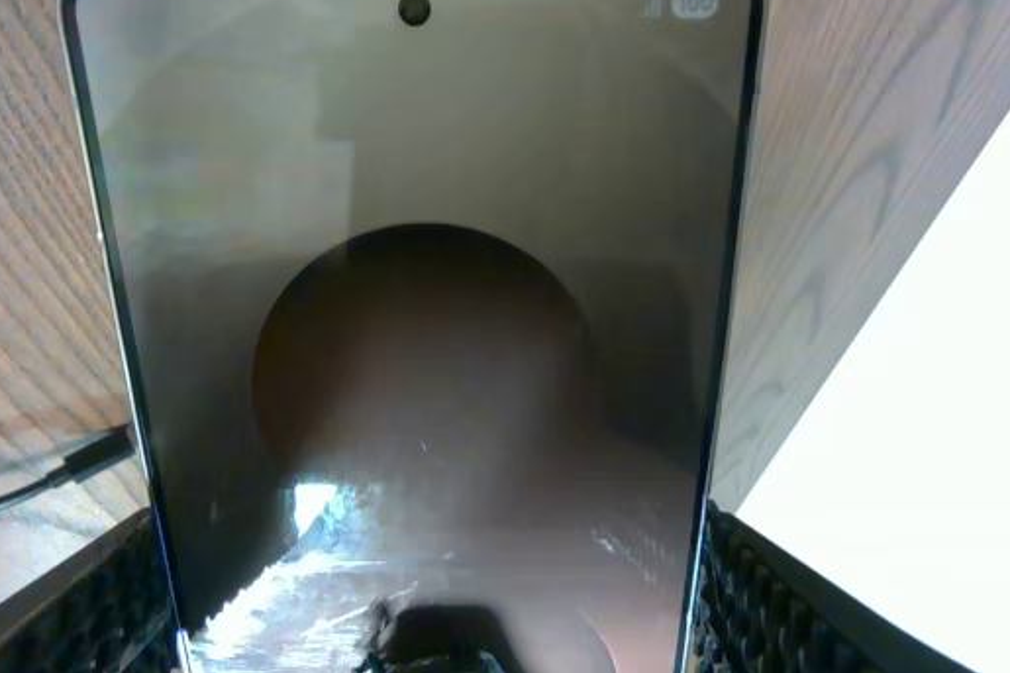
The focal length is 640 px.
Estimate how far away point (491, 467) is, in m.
0.08
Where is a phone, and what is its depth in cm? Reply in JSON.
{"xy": [416, 157], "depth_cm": 7.3}
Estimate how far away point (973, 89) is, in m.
0.33
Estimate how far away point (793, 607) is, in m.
0.07
